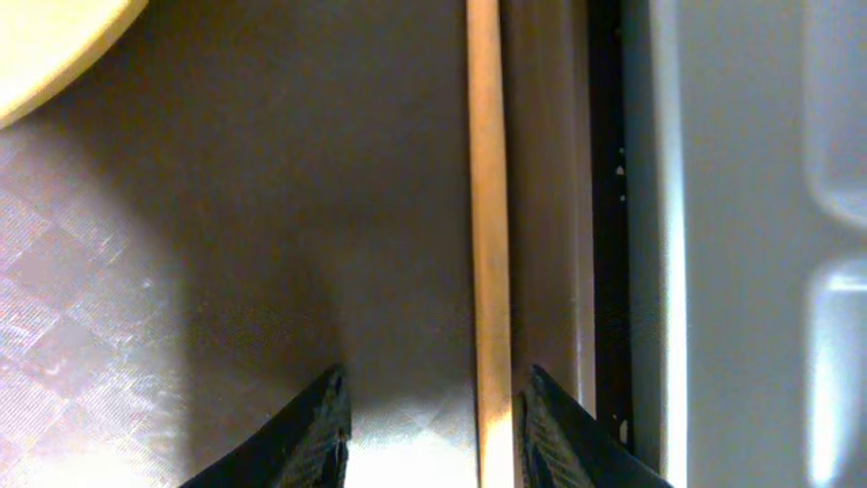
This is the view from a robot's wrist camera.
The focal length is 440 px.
In the approach direction, what's the distance between the fingertips and the chopstick at column 488, row 204, in inches? Roughly is fine. Format: JSON
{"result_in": 1}
In order to align with the chopstick at column 488, row 204, should the arm translate left or right? Format: JSON
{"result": "right"}
